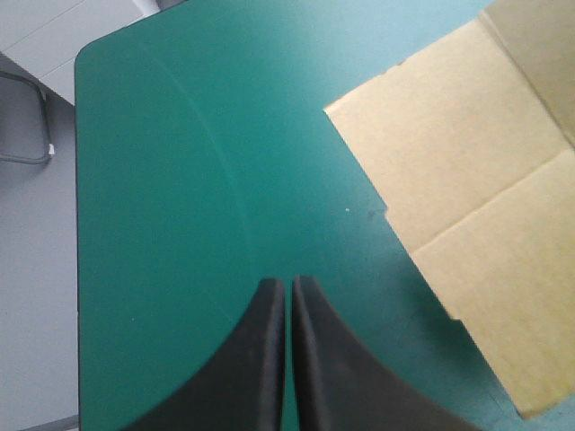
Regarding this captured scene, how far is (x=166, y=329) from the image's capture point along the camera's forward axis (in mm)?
431

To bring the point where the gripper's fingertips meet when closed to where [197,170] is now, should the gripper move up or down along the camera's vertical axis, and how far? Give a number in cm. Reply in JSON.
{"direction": "up", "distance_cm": 5.7}

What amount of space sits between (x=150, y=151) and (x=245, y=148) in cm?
12.0

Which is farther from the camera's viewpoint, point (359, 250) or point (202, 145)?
point (202, 145)

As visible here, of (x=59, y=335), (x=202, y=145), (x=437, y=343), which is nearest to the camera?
(x=437, y=343)

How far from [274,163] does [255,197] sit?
1.61 inches

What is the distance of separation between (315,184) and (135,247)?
205 mm

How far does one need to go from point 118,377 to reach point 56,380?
46.66 inches

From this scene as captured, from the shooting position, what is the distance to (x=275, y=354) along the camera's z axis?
82 mm

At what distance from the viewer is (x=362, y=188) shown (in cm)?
42.1

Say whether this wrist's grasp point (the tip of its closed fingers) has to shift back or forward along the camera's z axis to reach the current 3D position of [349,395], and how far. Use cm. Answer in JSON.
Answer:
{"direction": "back", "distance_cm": 5.4}

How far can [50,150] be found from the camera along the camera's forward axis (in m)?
1.741

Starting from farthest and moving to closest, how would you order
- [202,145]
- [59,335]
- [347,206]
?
[59,335] > [202,145] > [347,206]

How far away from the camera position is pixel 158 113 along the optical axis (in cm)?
53.3

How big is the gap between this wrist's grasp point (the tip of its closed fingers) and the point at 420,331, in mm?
277

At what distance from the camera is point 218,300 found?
42.5 cm

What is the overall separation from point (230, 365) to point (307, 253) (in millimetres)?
341

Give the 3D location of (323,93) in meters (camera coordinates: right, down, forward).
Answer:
(0.042, -0.106, 0.473)

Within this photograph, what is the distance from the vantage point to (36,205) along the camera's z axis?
1.674 m

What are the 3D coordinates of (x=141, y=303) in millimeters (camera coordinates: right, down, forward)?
(-143, 111, 449)

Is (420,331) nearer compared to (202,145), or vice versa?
(420,331)

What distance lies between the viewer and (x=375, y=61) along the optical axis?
0.467 m

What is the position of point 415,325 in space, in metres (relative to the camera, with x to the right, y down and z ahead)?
(0.107, 0.108, 0.365)

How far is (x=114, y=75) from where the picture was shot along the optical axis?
579 millimetres

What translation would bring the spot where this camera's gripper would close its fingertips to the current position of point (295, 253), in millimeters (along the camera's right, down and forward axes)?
(9, 26, 298)

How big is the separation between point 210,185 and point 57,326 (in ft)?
4.149

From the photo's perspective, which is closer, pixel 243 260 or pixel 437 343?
pixel 437 343
